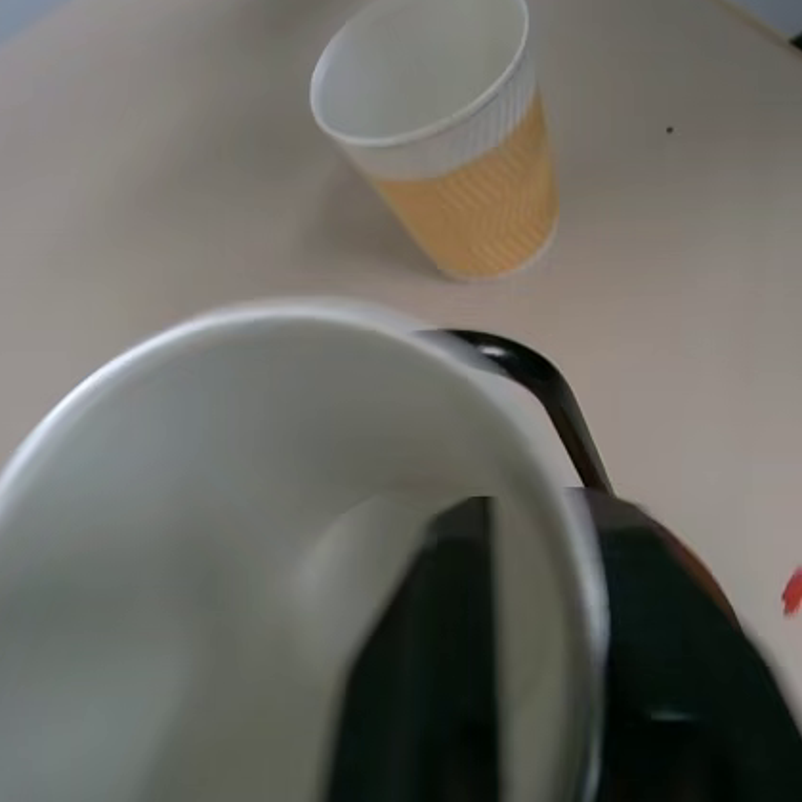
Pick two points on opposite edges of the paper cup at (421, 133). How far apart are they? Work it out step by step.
Physical size ≈ 6.5 cm
Opposite edges: (341, 146), (543, 114)
Size in the image = sqrt((543 - 341)^2 + (146 - 114)^2) = 205 px
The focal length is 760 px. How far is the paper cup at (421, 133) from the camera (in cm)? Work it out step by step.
Depth = focal length * physical size / size in the image = 760 * 6.5 / 205 = 24.1 cm
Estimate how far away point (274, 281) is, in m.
0.31
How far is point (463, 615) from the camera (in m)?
0.07
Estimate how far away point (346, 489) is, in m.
0.14
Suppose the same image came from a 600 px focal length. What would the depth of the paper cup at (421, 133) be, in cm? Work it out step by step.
Depth = focal length * physical size / size in the image = 600 * 6.5 / 205 = 19.0 cm
